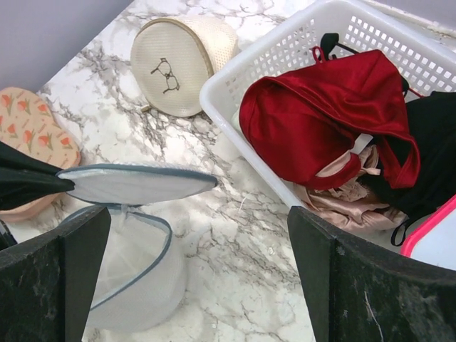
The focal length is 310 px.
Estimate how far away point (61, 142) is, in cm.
56.3
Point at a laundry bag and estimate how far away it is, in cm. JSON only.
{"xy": [184, 48], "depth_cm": 47.3}
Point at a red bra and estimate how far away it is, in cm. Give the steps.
Location: (331, 101)
Endpoints: (239, 120), (406, 117)
Span in the image = sqrt((406 - 239)^2 + (120 - 117)^2) = 167 px
Actual span ≈ 18.1 cm
Depth = focal length * actual span / span in the image = 310 * 18.1 / 167 = 33.6 cm
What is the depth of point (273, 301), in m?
0.397
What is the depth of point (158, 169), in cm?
27.2
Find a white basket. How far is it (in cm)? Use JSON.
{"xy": [436, 70], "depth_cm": 37.3}
